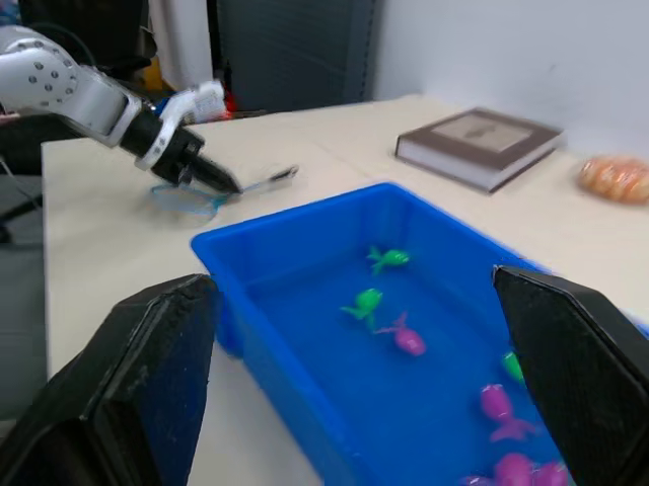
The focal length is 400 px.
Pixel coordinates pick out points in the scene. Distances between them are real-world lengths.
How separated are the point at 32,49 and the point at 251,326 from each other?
0.303m

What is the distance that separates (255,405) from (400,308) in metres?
0.134

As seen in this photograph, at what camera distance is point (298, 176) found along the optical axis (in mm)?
533

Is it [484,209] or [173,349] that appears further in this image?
[484,209]

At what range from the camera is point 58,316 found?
31.2 centimetres

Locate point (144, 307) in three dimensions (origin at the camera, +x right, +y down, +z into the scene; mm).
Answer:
(-32, 12, 70)

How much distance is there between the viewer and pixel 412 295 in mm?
332

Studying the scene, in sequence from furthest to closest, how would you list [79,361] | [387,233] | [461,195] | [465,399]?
1. [461,195]
2. [387,233]
3. [465,399]
4. [79,361]

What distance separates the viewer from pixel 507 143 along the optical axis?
2.055 feet

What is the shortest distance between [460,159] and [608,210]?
204 millimetres

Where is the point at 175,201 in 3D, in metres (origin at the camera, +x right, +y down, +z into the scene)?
(-0.170, -0.044, 0.453)

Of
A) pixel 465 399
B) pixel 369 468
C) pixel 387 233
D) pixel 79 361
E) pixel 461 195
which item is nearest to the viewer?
pixel 79 361

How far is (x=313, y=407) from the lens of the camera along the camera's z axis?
177 mm

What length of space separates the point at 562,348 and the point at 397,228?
297mm

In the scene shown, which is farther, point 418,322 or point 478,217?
point 478,217

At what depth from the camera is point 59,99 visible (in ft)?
1.145

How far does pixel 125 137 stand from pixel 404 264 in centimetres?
30.2

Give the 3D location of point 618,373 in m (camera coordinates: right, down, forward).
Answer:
(0.044, 0.020, 0.059)

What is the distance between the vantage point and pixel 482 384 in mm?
261

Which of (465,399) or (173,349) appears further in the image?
(465,399)

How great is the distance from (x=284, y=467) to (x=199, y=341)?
0.581ft

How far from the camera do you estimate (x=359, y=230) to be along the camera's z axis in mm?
363

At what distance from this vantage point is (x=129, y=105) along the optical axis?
388 millimetres
